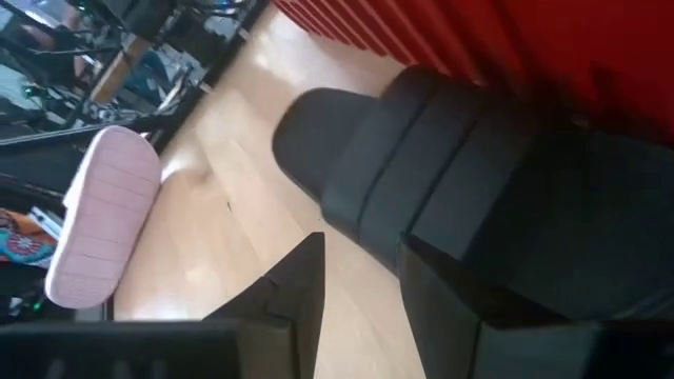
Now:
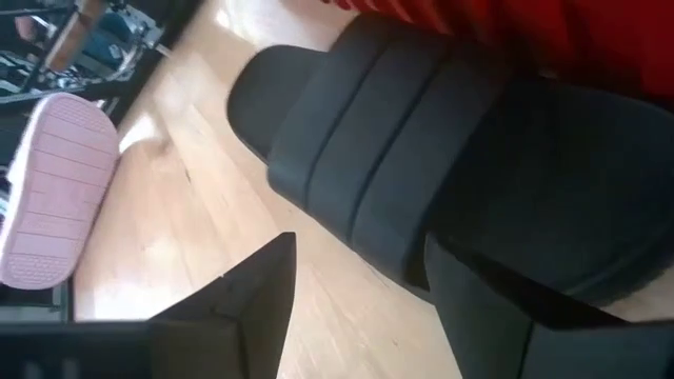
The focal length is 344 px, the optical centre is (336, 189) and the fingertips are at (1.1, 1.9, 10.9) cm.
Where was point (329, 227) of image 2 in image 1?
[379, 258]
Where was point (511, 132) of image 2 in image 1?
[545, 177]
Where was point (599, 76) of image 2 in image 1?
[626, 125]
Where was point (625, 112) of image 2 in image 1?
[652, 159]
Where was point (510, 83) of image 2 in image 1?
[543, 133]
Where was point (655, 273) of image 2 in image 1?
out of view
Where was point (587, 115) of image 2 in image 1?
[616, 162]
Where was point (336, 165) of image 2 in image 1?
[385, 206]
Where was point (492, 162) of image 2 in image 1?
[529, 204]
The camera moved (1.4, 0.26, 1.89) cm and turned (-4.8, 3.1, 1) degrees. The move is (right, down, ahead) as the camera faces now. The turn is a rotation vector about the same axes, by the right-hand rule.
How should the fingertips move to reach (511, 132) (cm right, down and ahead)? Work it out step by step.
Match in image 1: (545, 177)
Lens distortion: small
Without the rotation = (545, 177) rotated by (4.8, -3.1, -1) degrees = (521, 145)
Disparity in y = 145 - 132 = 13 px
Pixels from centre = 145 - 189 = -44 px
Depth = (focal length * move down - pixels from centre * move ahead) / disparity = (344 * 0.26 - (-44) * 1.89) / 13 = (89.44 - (-83.16)) / 13 = 172.6 / 13 = 13.3 cm
Right of the camera = (x - centre x) * depth / focal length = (511 - 336) * 13.3 / 344 = 6.8 cm
Down from the camera = (y - centre y) * depth / focal length = (132 - 189) * 13.3 / 344 = -2.2 cm
From the fingertips = (right, down, depth) - fingertips = (6.8, -2.2, 13.3) - (1.1, 1.9, 10.9) = (5.7, -4.1, 2.4) cm
Would the fingertips close on that exact spot? no
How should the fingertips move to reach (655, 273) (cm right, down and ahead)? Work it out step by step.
Match in image 1: out of view, so can't triangulate
Estimated depth ≈ 10.4 cm
Right of the camera ≈ 9.8 cm
Down from the camera ≈ 2.6 cm
From the fingertips = (right, down, depth) - fingertips = (9.8, 2.6, 10.4) - (1.1, 1.9, 10.9) = (8.7, 0.7, -0.5) cm
Would the fingertips close on that exact spot? no
